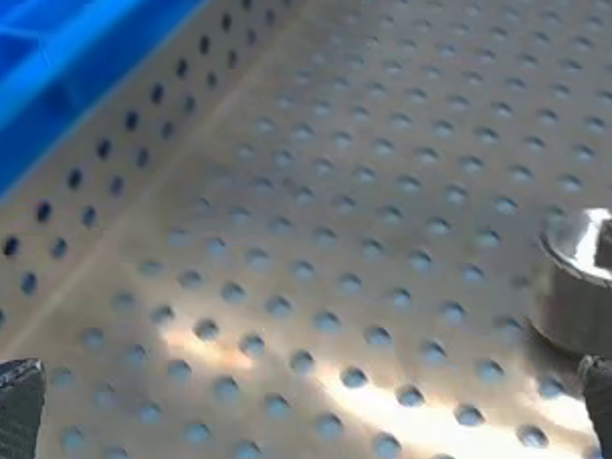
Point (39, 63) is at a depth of 240 mm.
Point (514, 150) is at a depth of 282 mm.
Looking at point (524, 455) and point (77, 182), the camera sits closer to point (524, 455).
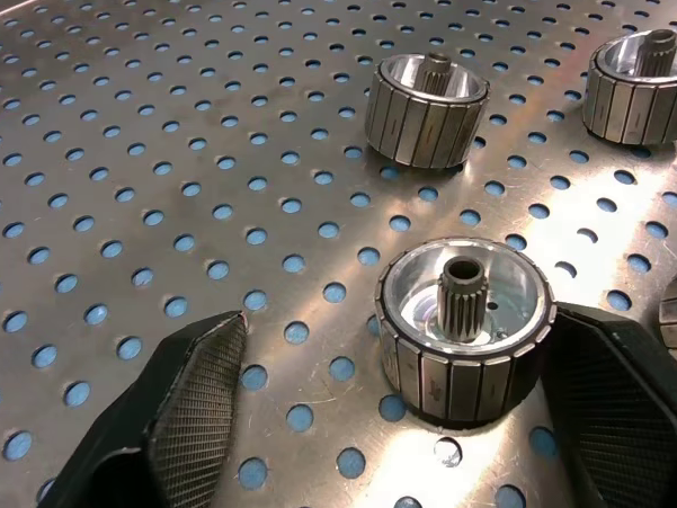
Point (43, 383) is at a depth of 106 mm.
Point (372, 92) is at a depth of 137 mm.
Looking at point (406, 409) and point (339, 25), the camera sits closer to point (406, 409).
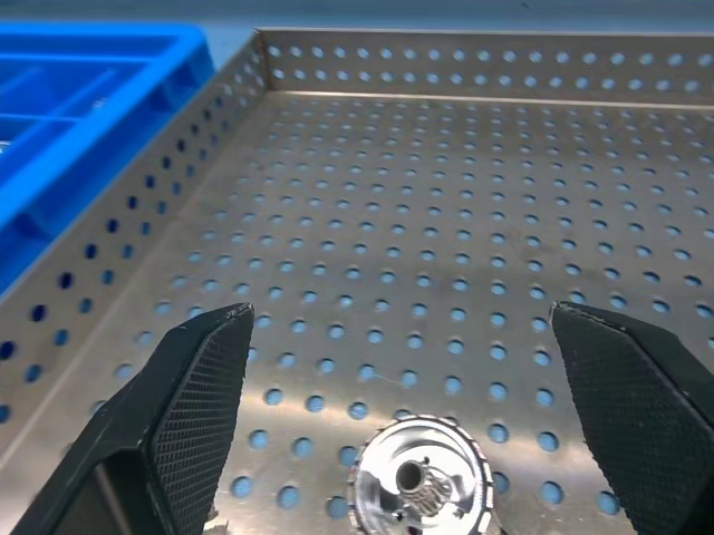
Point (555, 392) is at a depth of 172 mm.
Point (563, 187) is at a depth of 254 mm.
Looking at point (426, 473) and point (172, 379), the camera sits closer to point (172, 379).
